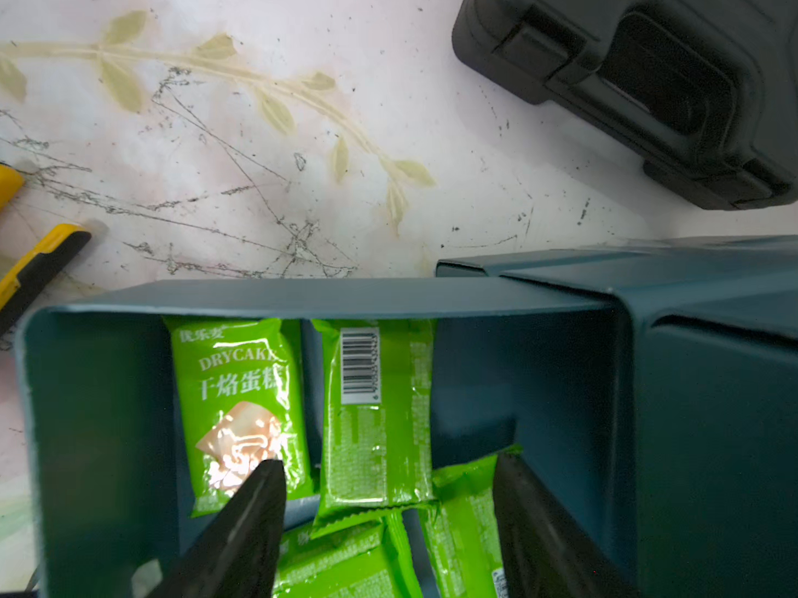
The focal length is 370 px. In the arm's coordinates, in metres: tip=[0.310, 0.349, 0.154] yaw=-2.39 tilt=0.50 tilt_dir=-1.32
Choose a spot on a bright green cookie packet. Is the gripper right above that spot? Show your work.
Bright green cookie packet: at (349, 565)
Spot straight below the gripper: (359, 414)
Error right in the image: about -0.003 m
Error up in the image: about -0.057 m
Image right, in the arm's axes = (cos(yaw), sin(yaw)) = (cos(-2.39), sin(-2.39)) = (-0.731, -0.683)
Image up, in the arm's axes = (-sin(yaw), cos(yaw)) = (0.683, -0.731)
Move = error right * image right + error up * image up = -0.003 * (-0.731, -0.683) + (-0.057) * (0.683, -0.731) = (-0.037, 0.044) m
New position = tip + move = (0.310, 0.349) + (-0.037, 0.044) = (0.273, 0.393) m
Distance to move = sqrt((-0.037)^2 + 0.044^2) = 0.057 m
Lined up (within 0.02 m)? 0.057 >= 0.02, so no
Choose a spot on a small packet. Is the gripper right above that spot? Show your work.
Small packet: at (458, 522)
Spot straight below the gripper: (359, 414)
Error right in the image: about 0.041 m
Error up in the image: about -0.045 m
Image right, in the arm's axes = (cos(yaw), sin(yaw)) = (cos(-2.39), sin(-2.39)) = (-0.731, -0.683)
Image up, in the arm's axes = (-sin(yaw), cos(yaw)) = (0.683, -0.731)
Move = error right * image right + error up * image up = 0.041 * (-0.731, -0.683) + (-0.045) * (0.683, -0.731) = (-0.061, 0.005) m
New position = tip + move = (0.310, 0.349) + (-0.061, 0.005) = (0.249, 0.354) m
Distance to move = sqrt((-0.061)^2 + 0.005^2) = 0.061 m
Lined up (within 0.02 m)? 0.061 >= 0.02, so no
